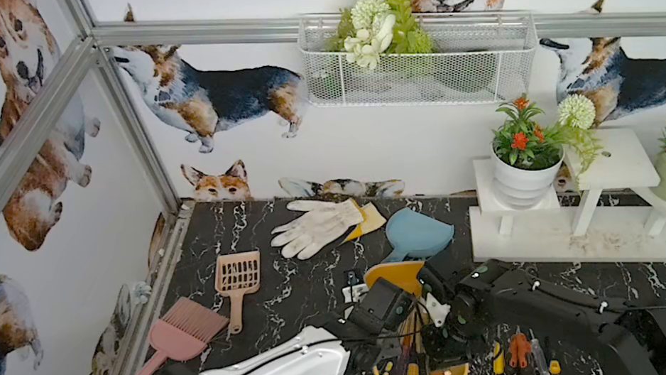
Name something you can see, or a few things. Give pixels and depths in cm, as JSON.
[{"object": "white pot red flowers", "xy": [517, 187], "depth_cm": 94.6}, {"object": "white work glove", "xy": [302, 236], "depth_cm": 113.9}, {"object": "brown plastic slotted scoop", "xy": [236, 275], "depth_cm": 110.5}, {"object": "blue plastic dustpan", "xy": [412, 233], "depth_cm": 118.4}, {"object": "yellow cloth under glove", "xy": [370, 218], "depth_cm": 119.3}, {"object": "white hydrangea flower sprig", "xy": [573, 133], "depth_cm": 91.7}]
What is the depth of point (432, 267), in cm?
79.9
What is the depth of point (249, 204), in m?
1.25
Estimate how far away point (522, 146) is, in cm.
88.8
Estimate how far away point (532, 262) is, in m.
1.12
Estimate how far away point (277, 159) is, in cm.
119.6
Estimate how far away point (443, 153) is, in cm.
120.0
